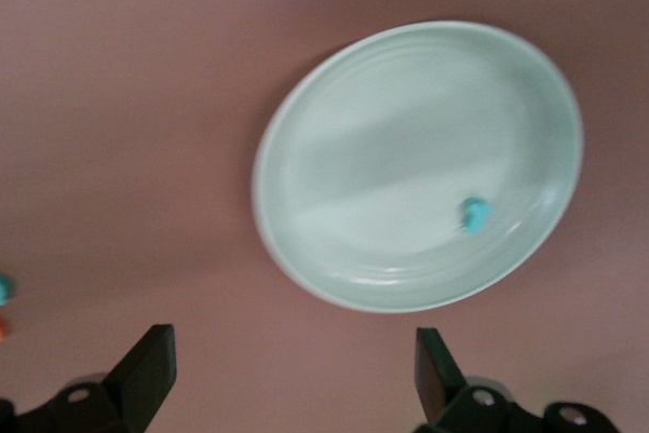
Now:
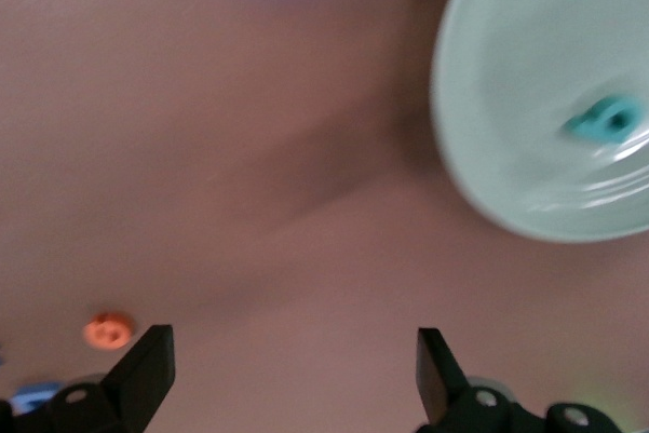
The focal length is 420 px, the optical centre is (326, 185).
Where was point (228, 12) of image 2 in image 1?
[107, 106]
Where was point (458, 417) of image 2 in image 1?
on the gripper
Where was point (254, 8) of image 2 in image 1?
[128, 106]
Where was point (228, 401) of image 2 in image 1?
hidden
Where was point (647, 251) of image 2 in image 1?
[442, 323]
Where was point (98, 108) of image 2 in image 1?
out of view
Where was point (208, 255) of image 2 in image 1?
[79, 279]
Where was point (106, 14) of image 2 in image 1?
[7, 91]
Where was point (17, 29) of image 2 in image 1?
out of view
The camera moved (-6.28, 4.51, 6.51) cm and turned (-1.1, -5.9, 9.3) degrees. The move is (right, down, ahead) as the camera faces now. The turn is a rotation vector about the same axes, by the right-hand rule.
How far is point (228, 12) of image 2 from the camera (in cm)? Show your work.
Same point in image 1: (107, 106)
Lens distortion: small
With the camera's turn undone = (107, 106) rotated by (1.1, 5.9, -9.3) degrees = (149, 133)
Disparity in y = 133 - 12 = 121 px
Pixels from centre = 133 - 185 = -52 px
Depth = (focal length × move down - pixels from centre × move ahead) / disparity = (420 × 4.51 - (-52) × 6.51) / 121 = (1894.2 - (-338.52)) / 121 = 2232.72 / 121 = 18.5 cm
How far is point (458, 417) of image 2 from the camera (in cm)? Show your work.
Same point in image 1: it moves with the camera, so can't triangulate
Depth ≈ 9.8 cm
